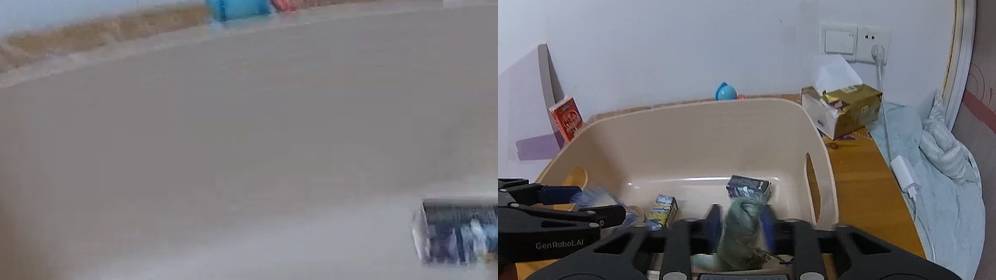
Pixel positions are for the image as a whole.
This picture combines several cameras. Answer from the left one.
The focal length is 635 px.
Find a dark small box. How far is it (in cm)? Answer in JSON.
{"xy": [469, 231], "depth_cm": 28.3}
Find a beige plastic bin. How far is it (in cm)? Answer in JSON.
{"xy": [138, 117], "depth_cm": 24.9}
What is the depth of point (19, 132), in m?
0.234
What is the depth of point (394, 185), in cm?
30.9
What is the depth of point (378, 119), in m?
0.281
